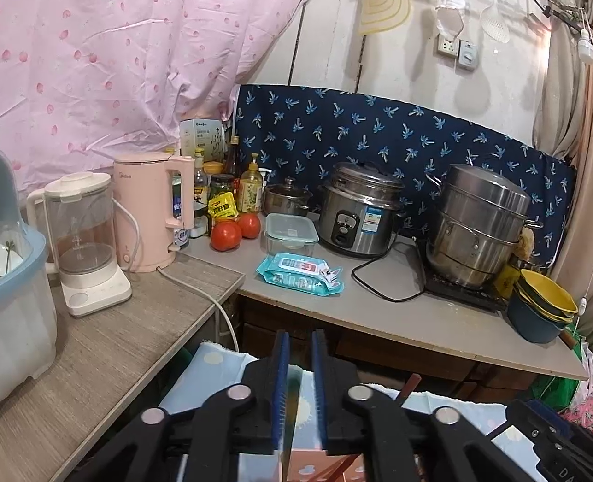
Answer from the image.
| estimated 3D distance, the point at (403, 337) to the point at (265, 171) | 31.7 inches |
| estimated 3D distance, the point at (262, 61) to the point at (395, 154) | 28.0 inches |
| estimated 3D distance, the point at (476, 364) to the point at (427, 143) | 30.2 inches |
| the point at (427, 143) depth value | 36.1 inches |
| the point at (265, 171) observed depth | 43.0 inches |
